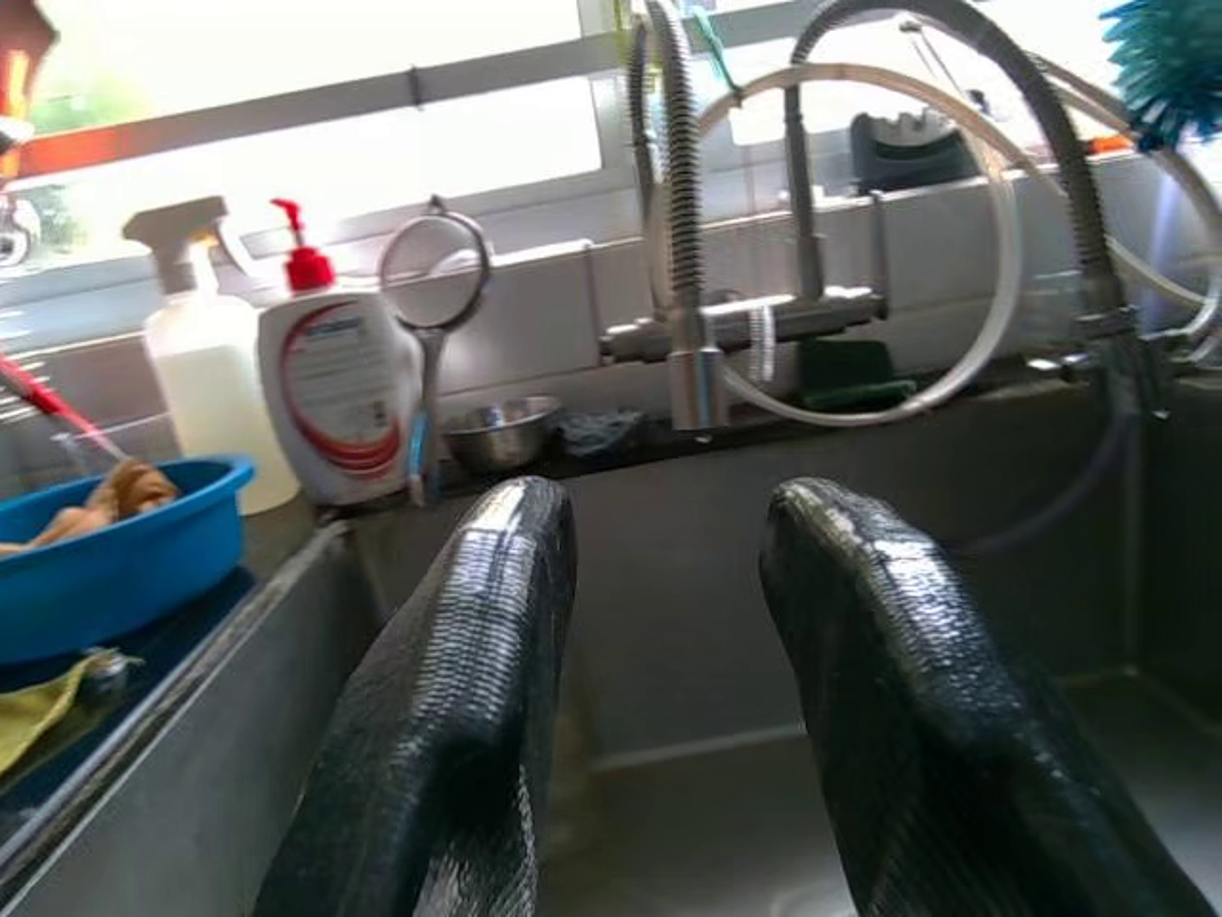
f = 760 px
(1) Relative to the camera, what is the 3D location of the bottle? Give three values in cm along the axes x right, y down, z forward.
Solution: (-26.4, -7.2, 48.0)
